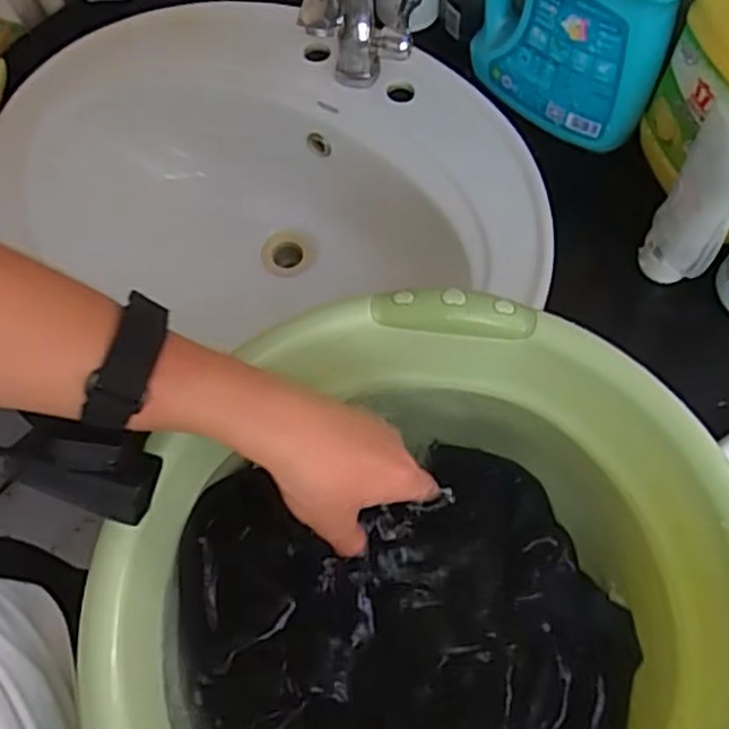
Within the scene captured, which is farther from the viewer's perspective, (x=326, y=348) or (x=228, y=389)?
(x=326, y=348)

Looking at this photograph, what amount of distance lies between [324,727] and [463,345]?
23.1 cm

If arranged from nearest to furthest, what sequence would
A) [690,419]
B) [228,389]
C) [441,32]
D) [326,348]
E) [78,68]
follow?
[228,389]
[690,419]
[326,348]
[78,68]
[441,32]

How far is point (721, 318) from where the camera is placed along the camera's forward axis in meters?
0.619

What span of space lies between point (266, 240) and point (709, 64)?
472 millimetres

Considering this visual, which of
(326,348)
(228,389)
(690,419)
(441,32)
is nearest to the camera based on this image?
(228,389)

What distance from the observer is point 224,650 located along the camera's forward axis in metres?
0.431

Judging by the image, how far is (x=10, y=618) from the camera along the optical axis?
43.4cm

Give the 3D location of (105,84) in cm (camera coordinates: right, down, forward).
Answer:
(-25.8, -27.9, 71.1)

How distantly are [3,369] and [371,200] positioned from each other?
1.656 ft

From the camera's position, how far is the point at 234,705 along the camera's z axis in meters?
0.426

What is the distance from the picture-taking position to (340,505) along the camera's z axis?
40.0cm

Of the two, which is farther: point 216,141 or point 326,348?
point 216,141

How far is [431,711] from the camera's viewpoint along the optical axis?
424 millimetres

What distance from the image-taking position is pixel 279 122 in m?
0.731

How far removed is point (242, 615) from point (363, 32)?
20.16 inches

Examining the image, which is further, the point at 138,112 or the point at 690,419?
the point at 138,112

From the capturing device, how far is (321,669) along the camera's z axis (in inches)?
17.05

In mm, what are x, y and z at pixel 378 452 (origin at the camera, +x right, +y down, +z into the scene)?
(7, 48, 412)

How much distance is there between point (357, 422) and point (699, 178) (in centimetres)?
32.5

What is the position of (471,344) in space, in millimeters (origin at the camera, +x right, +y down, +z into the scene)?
(68, -14, 468)

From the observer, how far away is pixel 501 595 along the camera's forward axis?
45.8cm

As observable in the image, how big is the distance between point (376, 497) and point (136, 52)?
0.543 m
